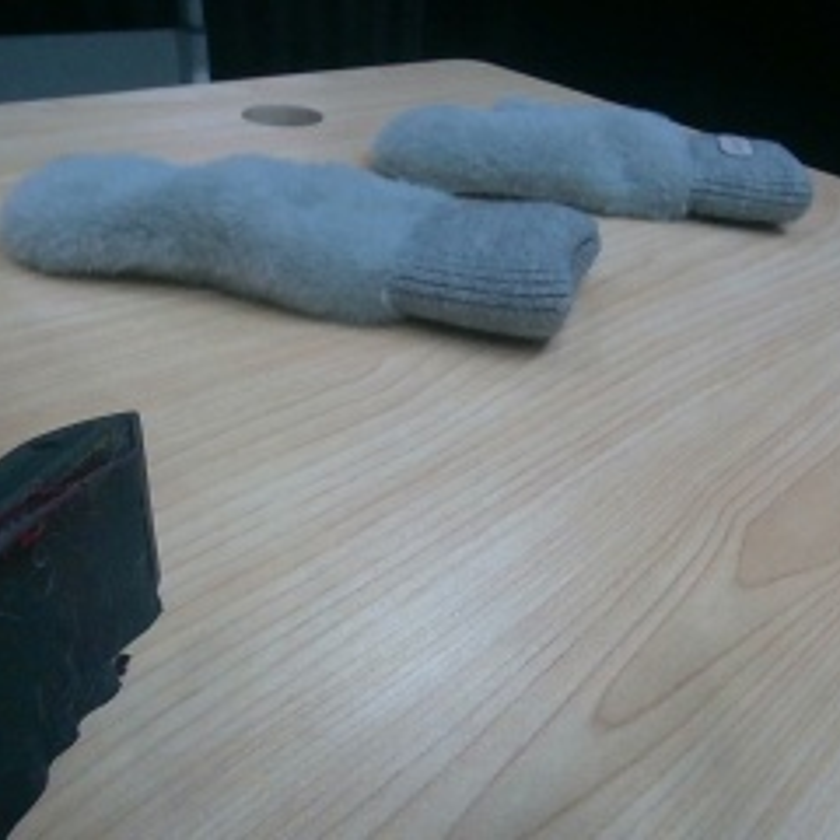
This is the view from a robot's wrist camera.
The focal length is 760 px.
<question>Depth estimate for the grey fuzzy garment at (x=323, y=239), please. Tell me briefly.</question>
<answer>That's 27.2 cm.</answer>
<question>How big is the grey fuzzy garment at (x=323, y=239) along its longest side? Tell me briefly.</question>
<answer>21.2 cm end to end.</answer>
